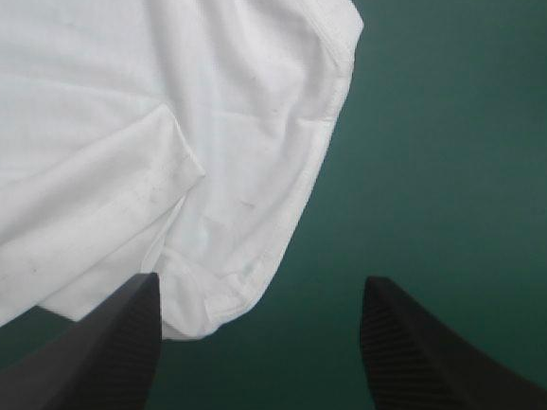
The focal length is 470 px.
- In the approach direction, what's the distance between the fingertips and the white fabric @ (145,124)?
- 13.8 cm
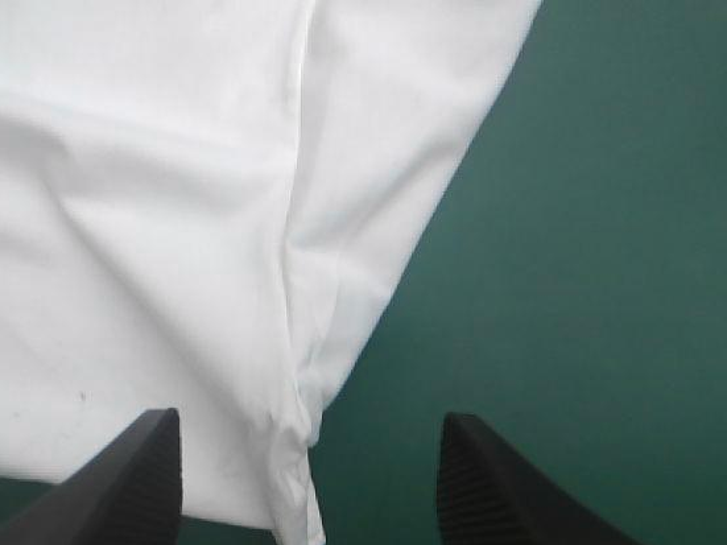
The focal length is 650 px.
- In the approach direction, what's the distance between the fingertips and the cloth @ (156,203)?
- 15.3 cm
